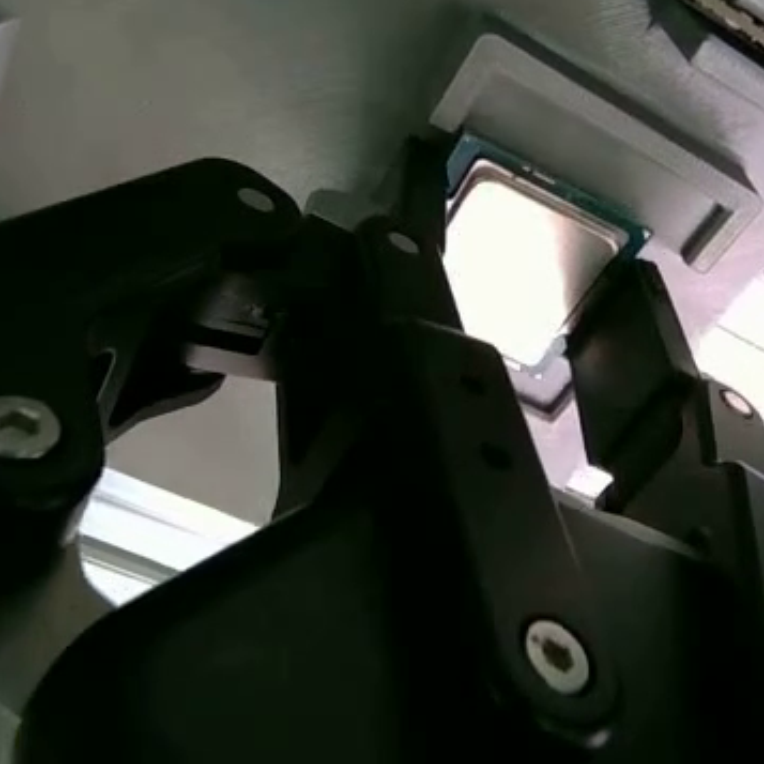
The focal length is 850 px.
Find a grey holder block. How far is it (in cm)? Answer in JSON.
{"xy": [514, 90], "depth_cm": 13.7}
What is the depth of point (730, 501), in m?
0.097
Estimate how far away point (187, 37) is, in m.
0.143
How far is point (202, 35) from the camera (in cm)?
14.3
